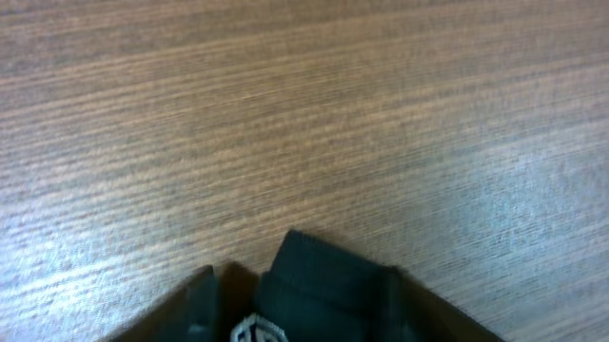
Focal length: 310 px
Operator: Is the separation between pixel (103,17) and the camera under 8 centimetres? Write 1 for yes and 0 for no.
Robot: 0
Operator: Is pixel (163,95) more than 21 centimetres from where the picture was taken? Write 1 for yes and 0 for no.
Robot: 0
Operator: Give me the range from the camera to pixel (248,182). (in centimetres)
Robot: around 11.4 centimetres
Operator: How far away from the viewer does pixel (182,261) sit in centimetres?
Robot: around 10.4 centimetres
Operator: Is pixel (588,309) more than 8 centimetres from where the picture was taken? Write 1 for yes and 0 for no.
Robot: 1
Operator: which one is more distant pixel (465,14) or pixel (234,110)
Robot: pixel (465,14)
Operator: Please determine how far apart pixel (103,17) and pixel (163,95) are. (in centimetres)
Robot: around 4.3 centimetres
